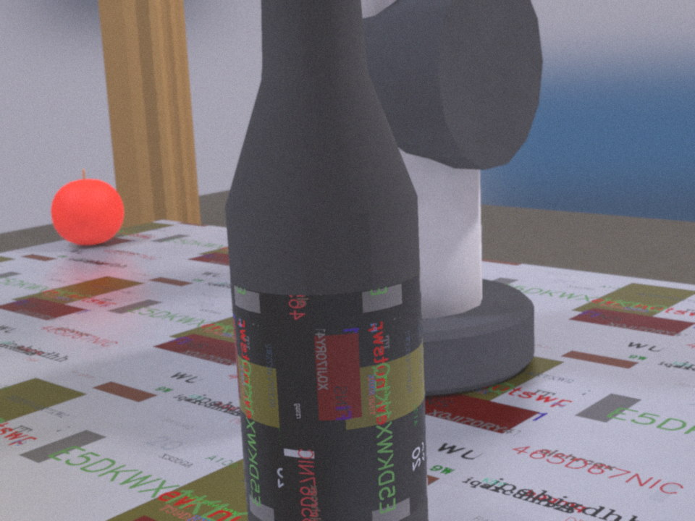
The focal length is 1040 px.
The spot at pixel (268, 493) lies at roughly 13 inches from the camera.
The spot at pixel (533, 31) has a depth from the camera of 23 inches.
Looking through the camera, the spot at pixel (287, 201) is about 12 inches away.
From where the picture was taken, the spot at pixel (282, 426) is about 12 inches away.
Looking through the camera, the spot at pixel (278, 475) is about 13 inches away.
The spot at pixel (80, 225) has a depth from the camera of 39 inches.
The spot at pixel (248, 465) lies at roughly 13 inches from the camera.
